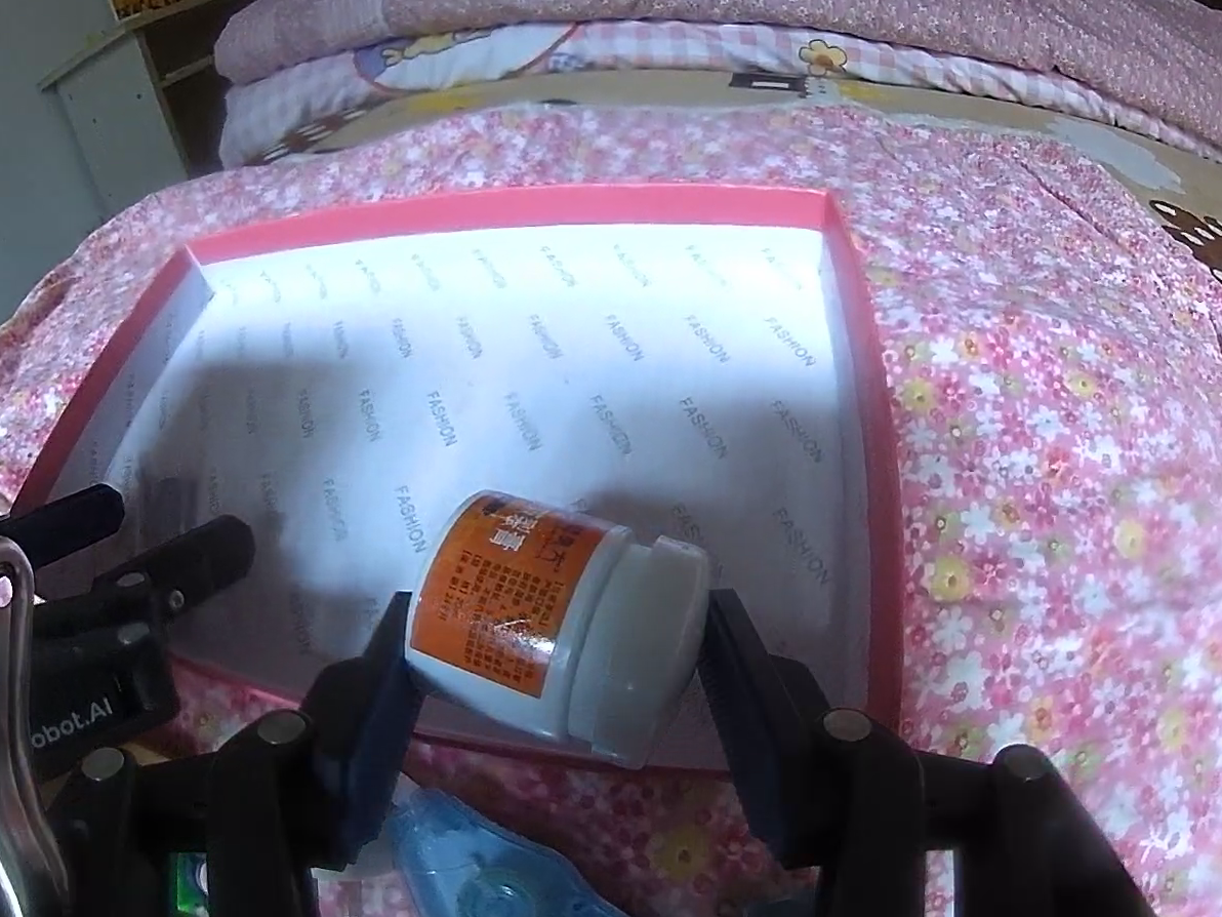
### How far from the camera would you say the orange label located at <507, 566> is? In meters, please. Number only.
0.10

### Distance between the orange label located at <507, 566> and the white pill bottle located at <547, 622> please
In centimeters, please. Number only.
1

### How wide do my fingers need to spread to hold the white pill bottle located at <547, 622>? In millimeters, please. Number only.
46

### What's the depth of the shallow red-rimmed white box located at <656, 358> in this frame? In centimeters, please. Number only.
20

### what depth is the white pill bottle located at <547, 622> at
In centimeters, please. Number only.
9

